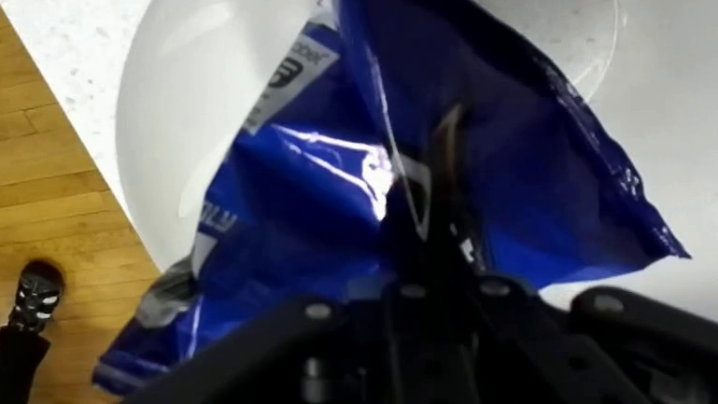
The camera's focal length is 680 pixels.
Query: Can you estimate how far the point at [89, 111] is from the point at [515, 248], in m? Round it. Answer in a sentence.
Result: In the real scene, the point at [515, 248] and the point at [89, 111] are separated by 0.19m, point to point.
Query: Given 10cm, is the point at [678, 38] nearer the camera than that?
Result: No.
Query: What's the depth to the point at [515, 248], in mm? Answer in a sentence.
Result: The point at [515, 248] lies at roughly 149mm from the camera.
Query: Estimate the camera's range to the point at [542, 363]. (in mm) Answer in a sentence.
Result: Seen from the camera, the point at [542, 363] lies at a depth of 104mm.
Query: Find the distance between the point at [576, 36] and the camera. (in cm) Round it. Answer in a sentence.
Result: The camera sees the point at [576, 36] at a depth of 24cm.
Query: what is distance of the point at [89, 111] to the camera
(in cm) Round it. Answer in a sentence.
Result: The distance between the lens and the point at [89, 111] is 27cm.
